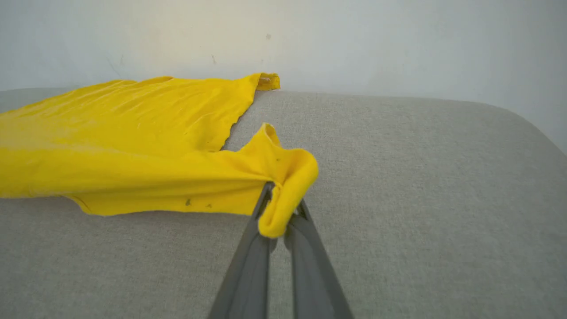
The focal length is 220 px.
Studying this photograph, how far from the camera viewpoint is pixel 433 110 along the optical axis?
0.338 meters

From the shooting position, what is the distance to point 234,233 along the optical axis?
0.179 m

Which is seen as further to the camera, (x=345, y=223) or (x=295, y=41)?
(x=295, y=41)

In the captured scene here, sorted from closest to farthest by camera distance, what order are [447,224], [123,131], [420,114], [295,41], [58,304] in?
[58,304]
[447,224]
[123,131]
[420,114]
[295,41]

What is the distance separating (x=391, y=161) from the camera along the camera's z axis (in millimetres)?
244

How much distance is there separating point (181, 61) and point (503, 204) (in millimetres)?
571

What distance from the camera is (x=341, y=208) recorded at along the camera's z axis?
19.8 centimetres

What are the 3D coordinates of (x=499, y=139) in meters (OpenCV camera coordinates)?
(0.288, -0.048, 0.280)

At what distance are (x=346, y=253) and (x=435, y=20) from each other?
0.418m

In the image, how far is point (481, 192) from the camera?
211 millimetres

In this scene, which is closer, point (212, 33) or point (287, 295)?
point (287, 295)

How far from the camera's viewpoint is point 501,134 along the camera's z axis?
29.0 cm

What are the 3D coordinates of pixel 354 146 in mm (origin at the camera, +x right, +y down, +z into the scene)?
(86, -35, 265)

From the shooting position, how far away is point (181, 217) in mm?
191

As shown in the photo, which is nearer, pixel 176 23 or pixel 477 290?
pixel 477 290

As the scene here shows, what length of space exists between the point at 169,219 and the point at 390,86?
45.4cm

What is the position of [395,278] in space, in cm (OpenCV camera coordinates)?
(8.1, 7.5, 15.6)

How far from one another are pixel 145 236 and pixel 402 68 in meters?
0.484

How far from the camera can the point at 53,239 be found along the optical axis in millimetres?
179

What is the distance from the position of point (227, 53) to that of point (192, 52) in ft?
0.250

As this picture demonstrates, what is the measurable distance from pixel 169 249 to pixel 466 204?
26.8 centimetres

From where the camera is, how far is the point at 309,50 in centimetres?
41.1

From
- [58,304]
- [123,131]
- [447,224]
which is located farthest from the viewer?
[123,131]
